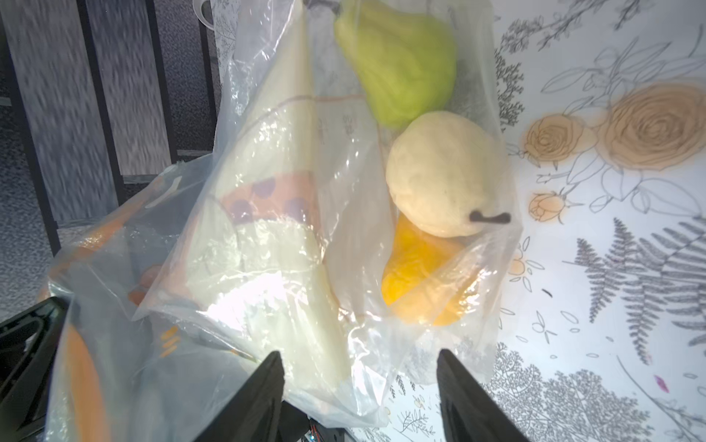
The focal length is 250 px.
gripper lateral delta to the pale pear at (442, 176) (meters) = 0.045 to the right
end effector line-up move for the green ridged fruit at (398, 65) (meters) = 0.024 to the right; 0.100 up
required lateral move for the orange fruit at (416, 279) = right
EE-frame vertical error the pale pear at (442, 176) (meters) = 0.050 up
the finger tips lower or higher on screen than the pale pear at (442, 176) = lower
